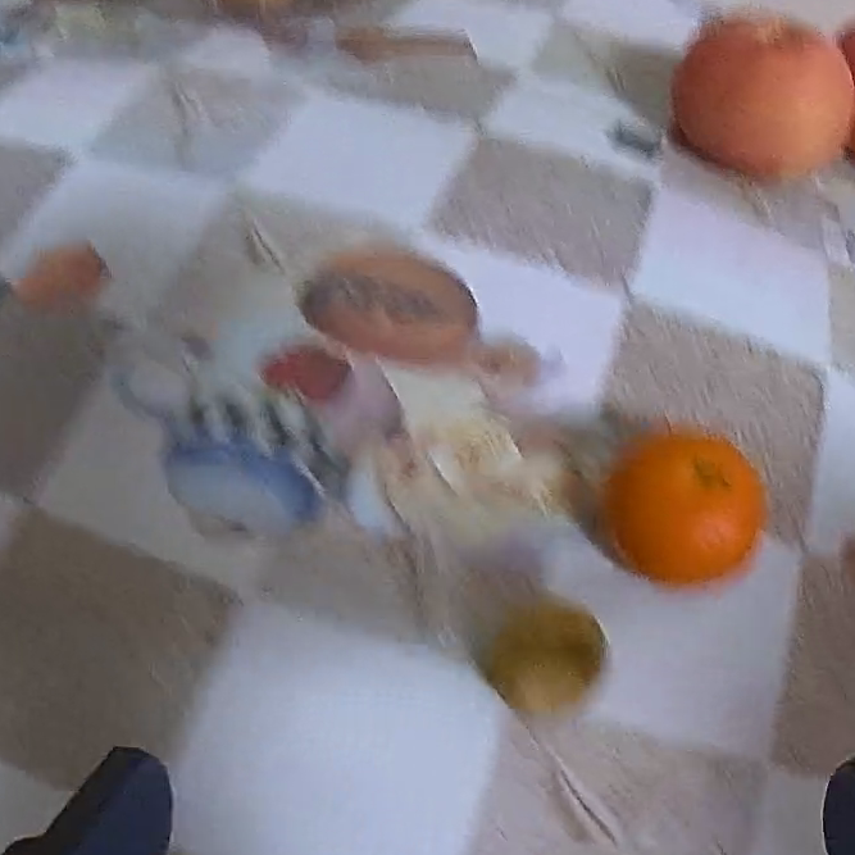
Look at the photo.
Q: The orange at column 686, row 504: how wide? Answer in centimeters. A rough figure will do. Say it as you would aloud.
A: Four centimetres.
